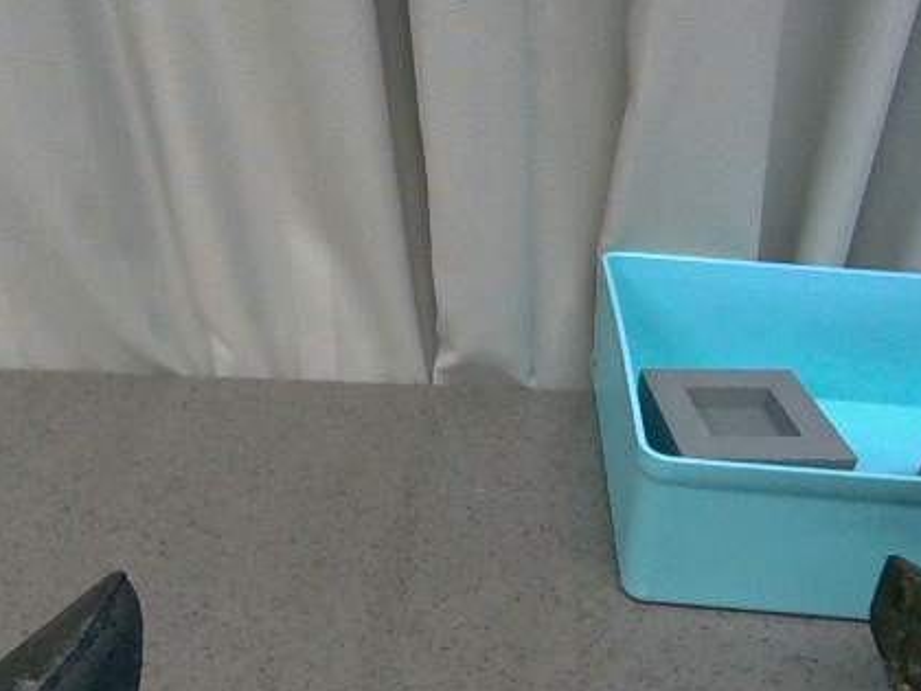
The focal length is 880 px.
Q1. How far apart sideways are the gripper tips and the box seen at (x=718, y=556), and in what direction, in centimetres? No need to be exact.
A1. Close to 14 centimetres right.

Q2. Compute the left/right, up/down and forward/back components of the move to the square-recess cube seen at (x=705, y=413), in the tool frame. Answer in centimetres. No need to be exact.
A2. The gripper should go 16 centimetres right, 17 centimetres down and 36 centimetres forward.

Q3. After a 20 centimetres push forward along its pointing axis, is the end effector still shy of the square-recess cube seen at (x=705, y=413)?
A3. yes

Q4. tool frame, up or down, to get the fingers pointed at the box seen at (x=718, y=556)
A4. In gripper coordinates, pointing straight at the box seen at (x=718, y=556) requires the gripper to move down.

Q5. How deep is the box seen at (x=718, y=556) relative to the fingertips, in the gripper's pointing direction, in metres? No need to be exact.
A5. 0.27 metres along the approach axis.

